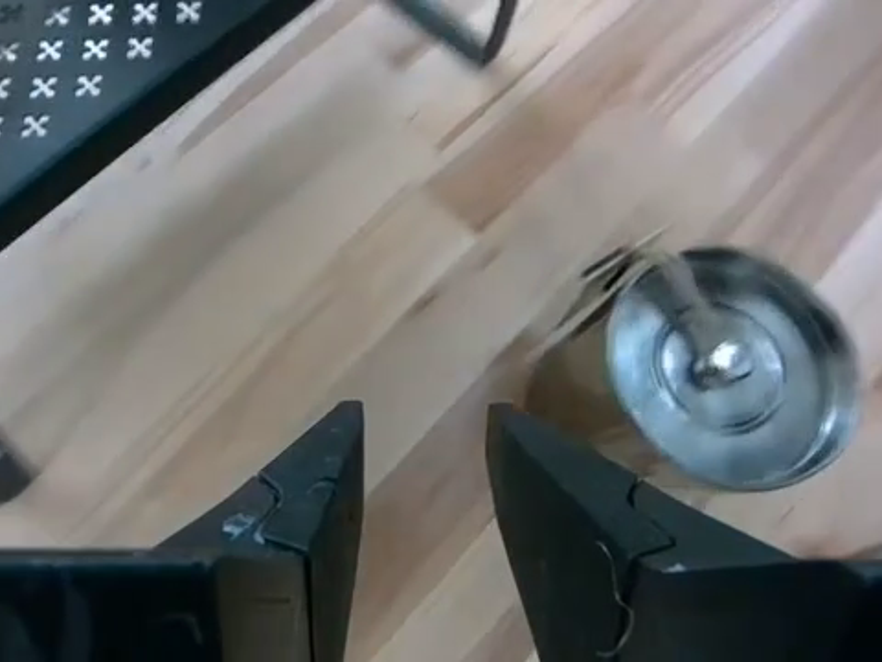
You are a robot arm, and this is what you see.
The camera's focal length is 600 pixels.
The left/right displacement of the silvery metal tin at (754,431) relative to the tool tip is 0.10m right.
